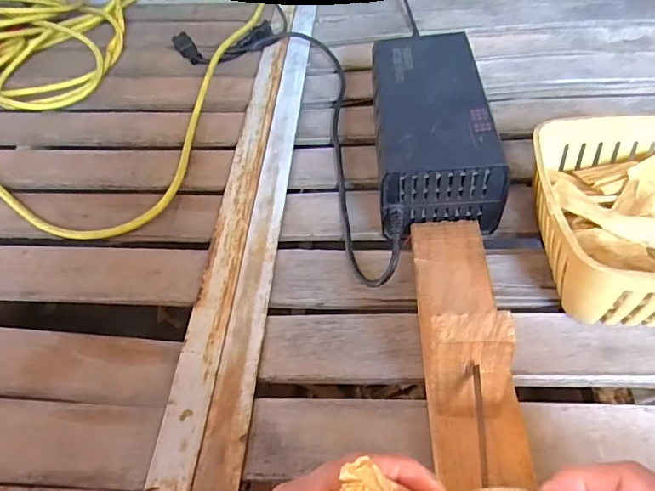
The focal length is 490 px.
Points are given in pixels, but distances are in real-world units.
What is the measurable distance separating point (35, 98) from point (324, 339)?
51.7cm

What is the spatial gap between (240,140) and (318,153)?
0.096 m

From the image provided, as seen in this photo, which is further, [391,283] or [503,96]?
[503,96]

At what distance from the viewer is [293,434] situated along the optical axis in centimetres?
35.8

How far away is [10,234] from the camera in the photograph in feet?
1.646

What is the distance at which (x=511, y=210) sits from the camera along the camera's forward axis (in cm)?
47.4

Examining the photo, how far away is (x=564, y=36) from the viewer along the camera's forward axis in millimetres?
644

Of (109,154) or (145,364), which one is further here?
(109,154)

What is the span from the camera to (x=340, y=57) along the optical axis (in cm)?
66.4

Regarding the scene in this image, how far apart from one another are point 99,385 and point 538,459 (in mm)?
337

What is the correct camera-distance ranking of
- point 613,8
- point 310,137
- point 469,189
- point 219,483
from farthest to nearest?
point 613,8 → point 310,137 → point 469,189 → point 219,483

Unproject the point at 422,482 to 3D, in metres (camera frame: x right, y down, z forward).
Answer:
(0.047, 0.117, 0.242)

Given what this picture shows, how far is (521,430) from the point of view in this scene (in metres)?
0.316

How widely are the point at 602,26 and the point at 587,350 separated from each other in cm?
49.4

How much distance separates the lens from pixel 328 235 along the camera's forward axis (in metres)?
0.473

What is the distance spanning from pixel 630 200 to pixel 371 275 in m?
0.217

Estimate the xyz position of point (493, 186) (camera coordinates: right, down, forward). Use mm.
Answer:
(138, -49, 407)

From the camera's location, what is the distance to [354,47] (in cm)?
67.4

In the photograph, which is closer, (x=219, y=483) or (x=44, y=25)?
(x=219, y=483)

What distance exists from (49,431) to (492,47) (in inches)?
25.35

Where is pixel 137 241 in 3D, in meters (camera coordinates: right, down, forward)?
(-0.191, -0.004, 0.491)

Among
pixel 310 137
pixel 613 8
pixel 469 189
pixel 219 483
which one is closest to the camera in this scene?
pixel 219 483

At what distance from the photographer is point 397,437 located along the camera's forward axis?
0.346 m
